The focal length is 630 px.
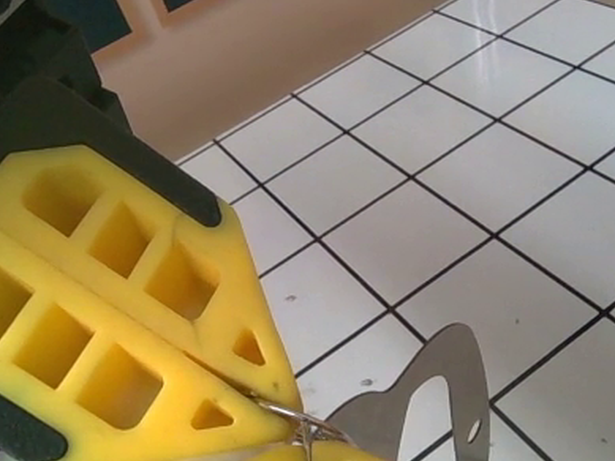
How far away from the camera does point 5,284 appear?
9.8cm

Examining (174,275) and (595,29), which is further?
(595,29)

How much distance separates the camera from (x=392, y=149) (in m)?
0.581

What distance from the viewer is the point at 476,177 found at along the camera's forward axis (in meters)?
0.526

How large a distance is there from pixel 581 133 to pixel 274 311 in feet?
0.980

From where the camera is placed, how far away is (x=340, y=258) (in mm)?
502

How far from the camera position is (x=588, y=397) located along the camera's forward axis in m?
0.372

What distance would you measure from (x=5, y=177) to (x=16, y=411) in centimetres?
3.7

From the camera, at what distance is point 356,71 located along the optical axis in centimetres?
68.7

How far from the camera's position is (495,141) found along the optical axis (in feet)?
1.807

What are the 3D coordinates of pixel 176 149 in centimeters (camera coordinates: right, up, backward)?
(-15.0, 9.3, -71.3)

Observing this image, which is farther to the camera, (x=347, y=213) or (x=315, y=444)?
(x=347, y=213)

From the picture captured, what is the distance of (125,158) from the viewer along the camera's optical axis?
0.107 metres

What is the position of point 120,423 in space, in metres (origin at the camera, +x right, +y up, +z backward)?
(-0.031, -0.032, -0.100)

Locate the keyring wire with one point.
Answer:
(288, 409)

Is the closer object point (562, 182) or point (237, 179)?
point (562, 182)

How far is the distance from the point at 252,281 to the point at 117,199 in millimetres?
27

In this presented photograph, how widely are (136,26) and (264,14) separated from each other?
14.6 centimetres
